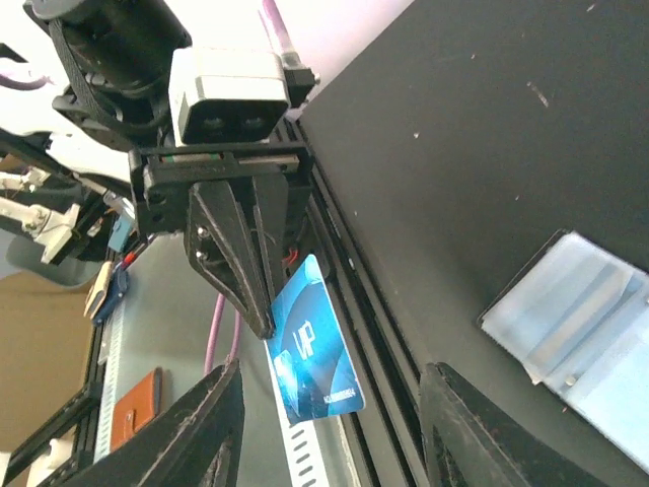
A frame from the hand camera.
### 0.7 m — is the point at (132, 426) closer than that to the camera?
Yes.

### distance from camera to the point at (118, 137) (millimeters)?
285 mm.

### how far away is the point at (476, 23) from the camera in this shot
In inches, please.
18.9 in.

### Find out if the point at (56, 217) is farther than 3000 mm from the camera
No.

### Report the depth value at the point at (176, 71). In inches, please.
6.2 in.

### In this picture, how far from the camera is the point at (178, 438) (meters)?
0.062 m.

